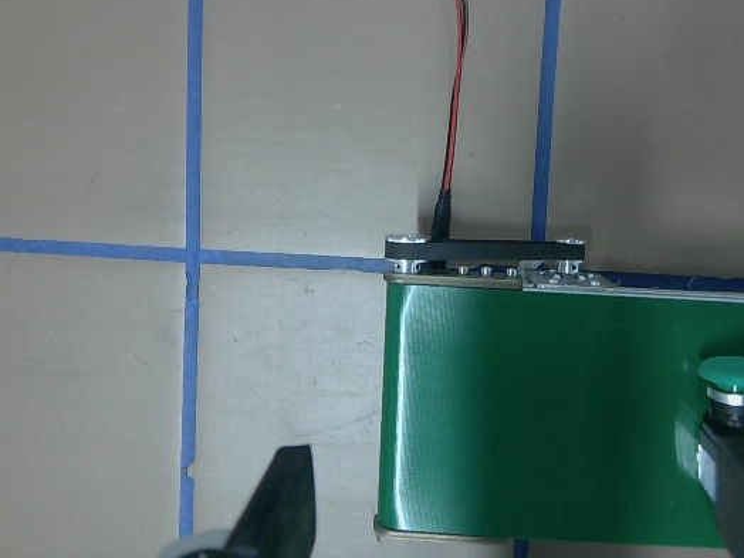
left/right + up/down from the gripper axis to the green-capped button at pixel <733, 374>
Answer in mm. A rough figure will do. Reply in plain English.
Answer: It's 139 mm to the right and 51 mm down.
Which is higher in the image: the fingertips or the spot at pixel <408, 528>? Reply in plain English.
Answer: In the image, the fingertips appear higher than the spot at pixel <408, 528>.
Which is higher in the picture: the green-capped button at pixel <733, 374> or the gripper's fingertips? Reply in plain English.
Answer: In the picture, the green-capped button at pixel <733, 374> appears higher than the gripper's fingertips.
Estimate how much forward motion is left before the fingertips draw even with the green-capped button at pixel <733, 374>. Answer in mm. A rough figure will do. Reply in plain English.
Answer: 202 mm more.
